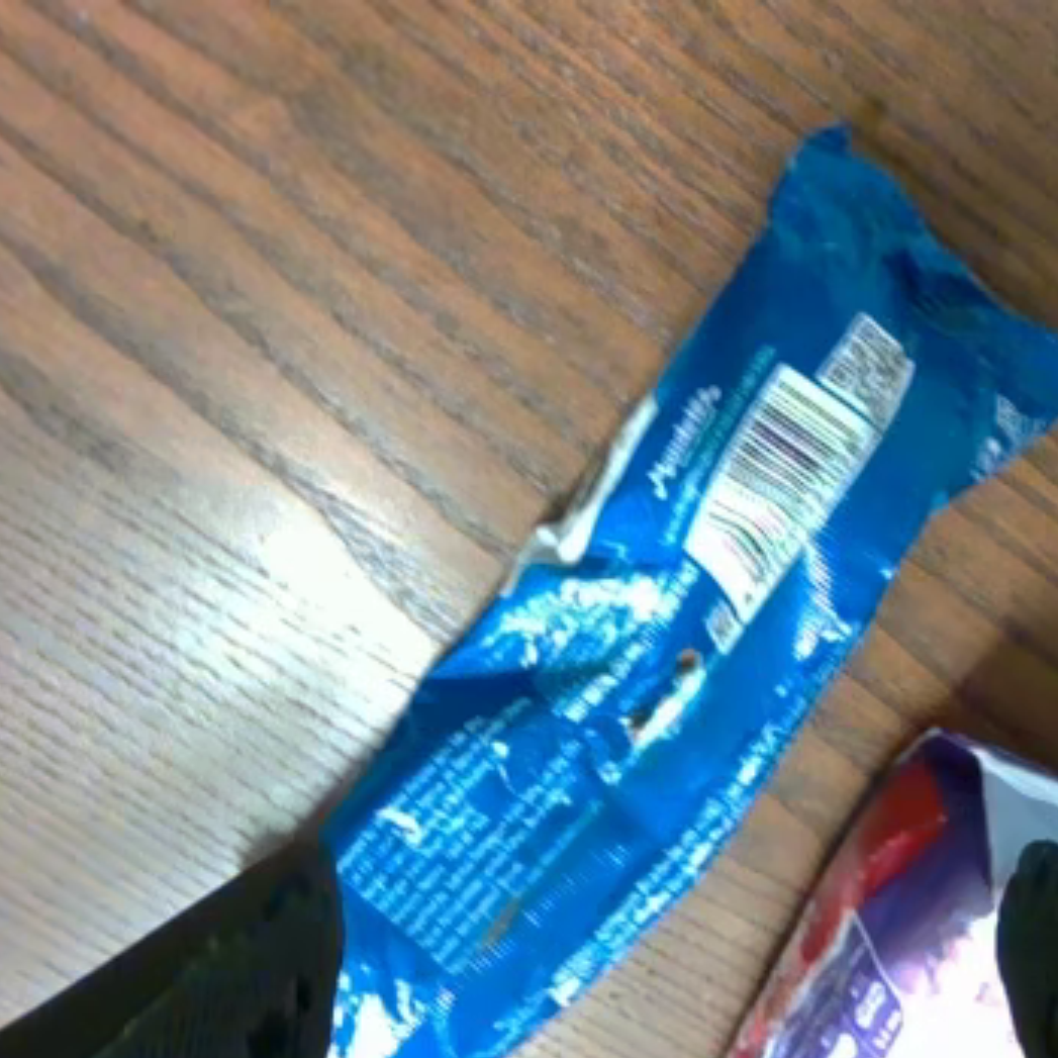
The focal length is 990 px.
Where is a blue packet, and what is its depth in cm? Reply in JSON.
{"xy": [541, 813], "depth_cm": 16.5}
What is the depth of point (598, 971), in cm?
16.8
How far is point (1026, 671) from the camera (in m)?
0.180
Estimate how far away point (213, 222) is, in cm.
16.4
